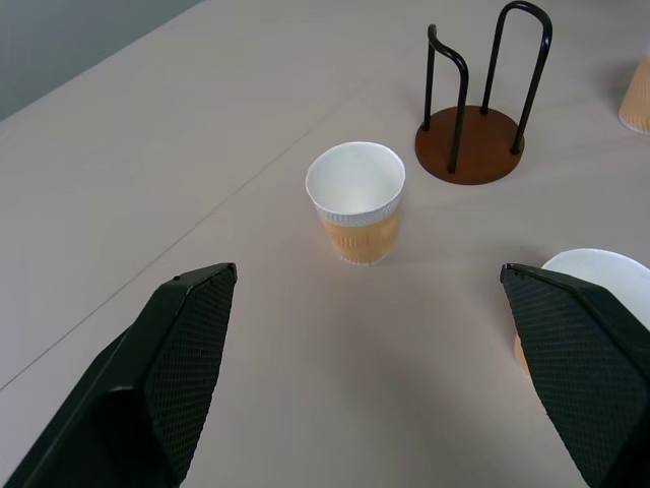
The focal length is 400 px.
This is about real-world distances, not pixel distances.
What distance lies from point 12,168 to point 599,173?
68.1 cm

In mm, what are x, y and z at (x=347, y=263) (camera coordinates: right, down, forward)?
(19, 16, 356)

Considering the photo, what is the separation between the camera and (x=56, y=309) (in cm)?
38.3

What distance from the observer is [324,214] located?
28.3 cm

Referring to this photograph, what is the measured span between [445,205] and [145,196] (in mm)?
319

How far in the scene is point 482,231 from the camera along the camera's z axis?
35.0 centimetres

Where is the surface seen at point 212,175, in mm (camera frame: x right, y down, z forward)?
(-125, -77, 444)

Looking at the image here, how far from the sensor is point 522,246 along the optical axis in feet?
1.102

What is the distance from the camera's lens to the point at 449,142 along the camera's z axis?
404 mm

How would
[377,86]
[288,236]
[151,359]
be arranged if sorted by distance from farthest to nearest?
[377,86], [288,236], [151,359]

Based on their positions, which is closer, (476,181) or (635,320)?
(635,320)

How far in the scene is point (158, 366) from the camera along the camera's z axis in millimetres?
62

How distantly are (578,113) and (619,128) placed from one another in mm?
39

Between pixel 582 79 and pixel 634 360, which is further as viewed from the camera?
pixel 582 79

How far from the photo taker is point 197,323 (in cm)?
7.6

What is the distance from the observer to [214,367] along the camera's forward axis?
0.087m

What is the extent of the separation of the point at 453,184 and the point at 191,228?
262 mm

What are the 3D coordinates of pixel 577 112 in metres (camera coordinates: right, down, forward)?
(0.252, -0.134, 0.399)

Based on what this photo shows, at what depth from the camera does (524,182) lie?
0.368 meters

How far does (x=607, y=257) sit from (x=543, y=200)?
13.6cm

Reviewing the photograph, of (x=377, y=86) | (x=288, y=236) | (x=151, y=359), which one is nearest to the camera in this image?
(x=151, y=359)

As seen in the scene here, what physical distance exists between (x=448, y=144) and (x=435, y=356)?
0.215 m

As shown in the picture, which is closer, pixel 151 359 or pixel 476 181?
pixel 151 359
